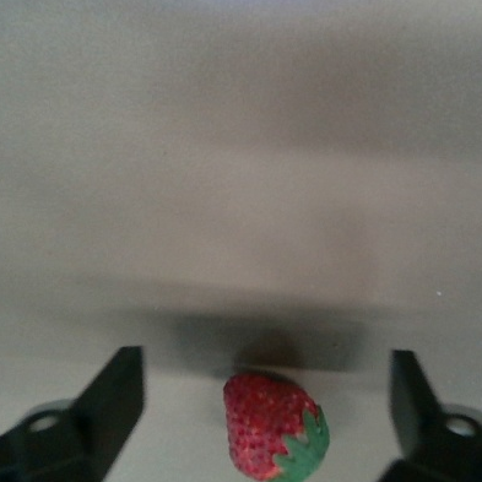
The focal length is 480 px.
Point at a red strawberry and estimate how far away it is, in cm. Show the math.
Pixel: (279, 433)
Opposite edges: (228, 428), (326, 428)
Apparent size = 326 - 228 = 98 px
True size ≈ 3.3 cm
Depth = focal length * true size / apparent size = 480 * 3.3 / 98 = 16.2 cm
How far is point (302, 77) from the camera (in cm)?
12.8
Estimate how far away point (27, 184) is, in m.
0.142
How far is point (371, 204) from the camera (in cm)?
14.2
